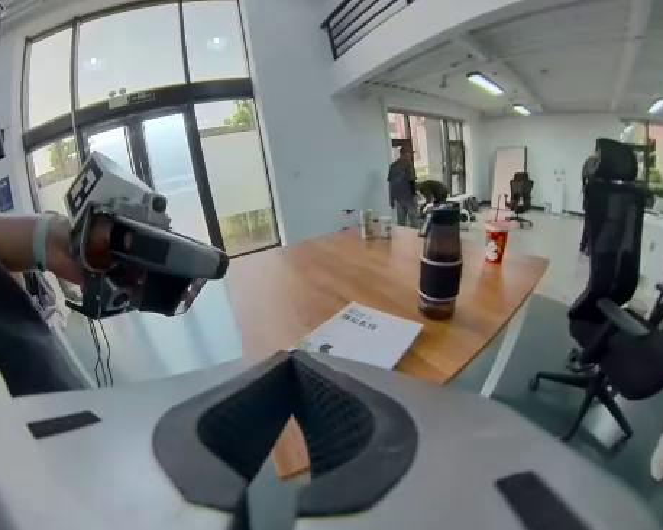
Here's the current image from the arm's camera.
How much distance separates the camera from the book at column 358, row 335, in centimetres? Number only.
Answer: 47
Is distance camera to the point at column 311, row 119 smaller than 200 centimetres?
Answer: No.
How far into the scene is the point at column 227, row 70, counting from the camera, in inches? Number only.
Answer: 88
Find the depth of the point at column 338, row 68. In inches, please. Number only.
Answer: 101
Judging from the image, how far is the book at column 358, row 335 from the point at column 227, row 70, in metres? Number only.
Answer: 3.79
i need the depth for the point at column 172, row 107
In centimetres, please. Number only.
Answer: 202
